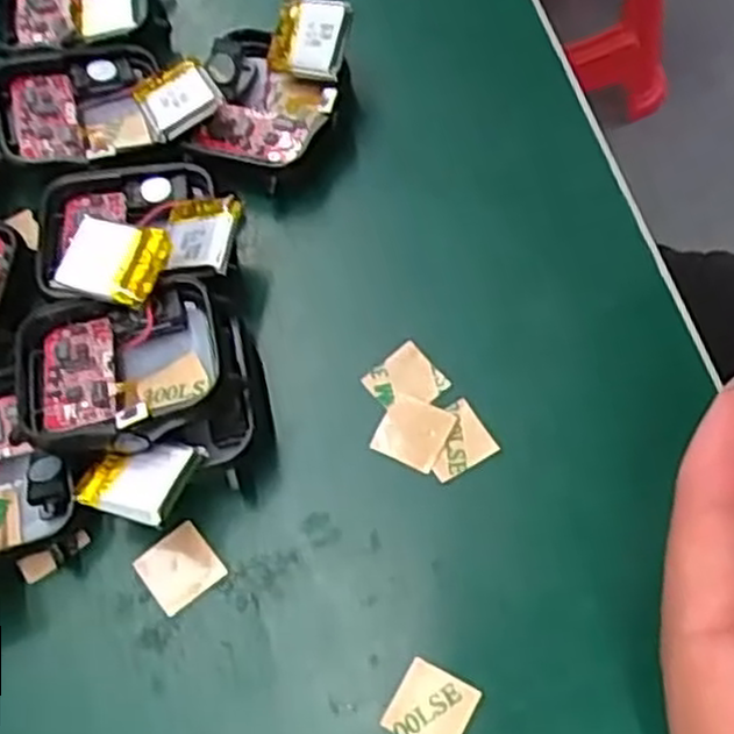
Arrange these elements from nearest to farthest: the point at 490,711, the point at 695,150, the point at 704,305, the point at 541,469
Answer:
the point at 490,711 → the point at 541,469 → the point at 704,305 → the point at 695,150

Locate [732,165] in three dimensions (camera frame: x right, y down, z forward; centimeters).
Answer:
(44.6, -24.6, 109.0)

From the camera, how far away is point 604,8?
1.387m

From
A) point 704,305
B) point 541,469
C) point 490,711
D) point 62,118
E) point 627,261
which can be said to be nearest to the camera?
point 490,711

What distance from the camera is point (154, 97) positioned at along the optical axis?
0.779 ft

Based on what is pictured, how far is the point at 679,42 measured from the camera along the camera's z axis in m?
1.173

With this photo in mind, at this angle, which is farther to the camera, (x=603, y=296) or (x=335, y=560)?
(x=603, y=296)

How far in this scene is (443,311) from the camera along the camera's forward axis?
0.723 feet

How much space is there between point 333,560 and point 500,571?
0.036 metres

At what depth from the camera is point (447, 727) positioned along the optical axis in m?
0.176

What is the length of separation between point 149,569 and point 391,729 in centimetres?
6.2

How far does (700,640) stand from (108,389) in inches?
5.06

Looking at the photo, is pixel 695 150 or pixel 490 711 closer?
pixel 490 711

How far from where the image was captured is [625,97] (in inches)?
45.07

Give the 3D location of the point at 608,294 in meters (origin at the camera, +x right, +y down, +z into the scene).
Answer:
(0.059, -0.017, 0.217)

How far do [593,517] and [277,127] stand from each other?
127 millimetres

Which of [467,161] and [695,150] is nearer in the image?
[467,161]

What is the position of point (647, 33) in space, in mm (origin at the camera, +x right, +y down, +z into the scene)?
(331, -393, 1068)

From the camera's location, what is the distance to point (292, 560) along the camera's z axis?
0.196 m

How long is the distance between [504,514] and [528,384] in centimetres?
3.3

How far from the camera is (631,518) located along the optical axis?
0.620 ft

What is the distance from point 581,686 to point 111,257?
13.6 cm

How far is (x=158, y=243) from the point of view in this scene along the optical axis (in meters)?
0.208
